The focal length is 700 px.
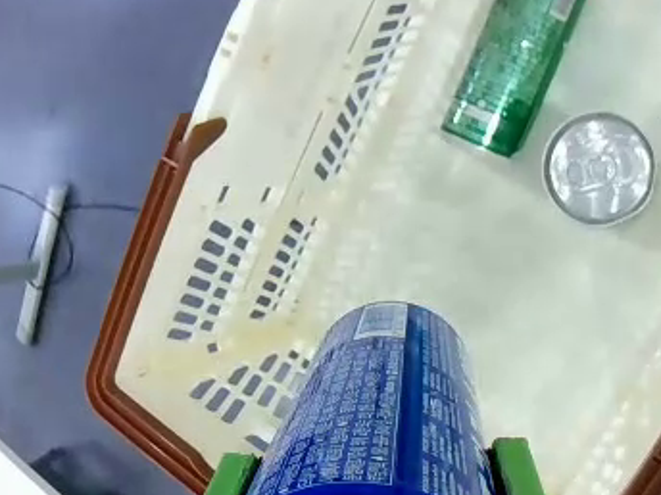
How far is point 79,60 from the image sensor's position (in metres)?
1.795

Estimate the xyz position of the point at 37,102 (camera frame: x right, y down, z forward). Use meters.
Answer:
(-0.850, -0.427, 1.882)

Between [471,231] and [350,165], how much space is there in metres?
0.093

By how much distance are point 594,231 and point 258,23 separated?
0.807ft

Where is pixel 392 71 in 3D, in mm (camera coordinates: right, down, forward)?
(40, -117, 451)

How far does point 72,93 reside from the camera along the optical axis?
5.947 feet

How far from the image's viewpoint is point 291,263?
0.468m

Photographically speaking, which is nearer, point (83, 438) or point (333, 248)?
point (333, 248)

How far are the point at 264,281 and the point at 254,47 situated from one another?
0.176m

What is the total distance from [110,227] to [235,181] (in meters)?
1.505

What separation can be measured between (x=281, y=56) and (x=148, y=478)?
1685 mm

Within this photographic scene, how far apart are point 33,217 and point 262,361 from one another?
1.682 m

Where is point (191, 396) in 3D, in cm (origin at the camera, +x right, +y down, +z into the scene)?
(-7.7, 8.0, 37.0)

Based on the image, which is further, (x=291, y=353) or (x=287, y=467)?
(x=291, y=353)

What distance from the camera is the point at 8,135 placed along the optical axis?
6.368 ft

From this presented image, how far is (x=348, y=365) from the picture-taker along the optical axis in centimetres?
15.7

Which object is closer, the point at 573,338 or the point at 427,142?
the point at 573,338

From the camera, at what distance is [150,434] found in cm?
32.8

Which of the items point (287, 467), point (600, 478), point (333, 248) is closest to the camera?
point (287, 467)

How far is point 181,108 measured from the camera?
1636 millimetres

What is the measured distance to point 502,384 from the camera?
45.0cm

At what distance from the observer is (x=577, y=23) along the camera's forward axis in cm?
41.4

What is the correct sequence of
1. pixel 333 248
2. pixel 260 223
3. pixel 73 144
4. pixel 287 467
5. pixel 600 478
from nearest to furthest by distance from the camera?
pixel 287 467, pixel 600 478, pixel 260 223, pixel 333 248, pixel 73 144
